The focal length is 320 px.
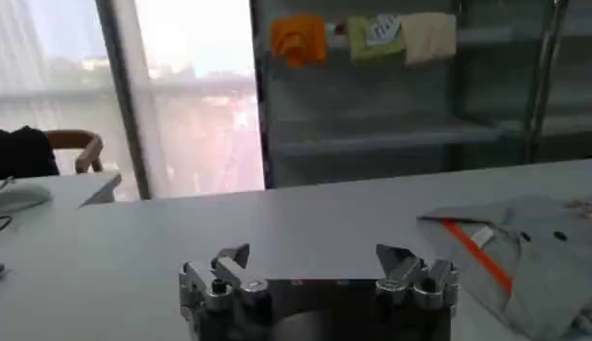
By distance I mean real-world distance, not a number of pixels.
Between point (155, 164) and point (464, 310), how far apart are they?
5.705ft

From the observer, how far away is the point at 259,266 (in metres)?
0.39

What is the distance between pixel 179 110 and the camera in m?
1.67

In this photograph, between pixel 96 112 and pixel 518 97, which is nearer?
pixel 518 97

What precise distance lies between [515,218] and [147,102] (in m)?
1.68

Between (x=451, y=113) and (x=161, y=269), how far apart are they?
151.7 centimetres

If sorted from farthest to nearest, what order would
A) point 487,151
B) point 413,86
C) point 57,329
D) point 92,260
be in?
1. point 413,86
2. point 487,151
3. point 92,260
4. point 57,329

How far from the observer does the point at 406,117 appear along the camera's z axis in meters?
1.48

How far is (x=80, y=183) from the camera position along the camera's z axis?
705 millimetres

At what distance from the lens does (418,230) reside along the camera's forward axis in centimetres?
45.1

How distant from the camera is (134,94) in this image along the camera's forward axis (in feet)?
5.36

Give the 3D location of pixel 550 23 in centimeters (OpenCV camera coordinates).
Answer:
(81.6, -47.1, 101.7)

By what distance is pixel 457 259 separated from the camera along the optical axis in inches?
14.91

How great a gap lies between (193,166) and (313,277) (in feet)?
5.02

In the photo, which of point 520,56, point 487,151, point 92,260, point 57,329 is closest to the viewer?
point 57,329

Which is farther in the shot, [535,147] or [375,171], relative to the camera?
[375,171]

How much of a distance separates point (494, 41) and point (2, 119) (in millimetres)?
2333

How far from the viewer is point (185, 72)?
160.5 centimetres

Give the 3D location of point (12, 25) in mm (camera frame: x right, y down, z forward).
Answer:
(-1364, -697, 1518)

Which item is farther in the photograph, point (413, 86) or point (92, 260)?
point (413, 86)

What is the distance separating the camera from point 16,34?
5.024ft

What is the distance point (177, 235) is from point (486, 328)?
0.40m

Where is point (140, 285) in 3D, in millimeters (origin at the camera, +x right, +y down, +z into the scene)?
(-181, 134, 364)
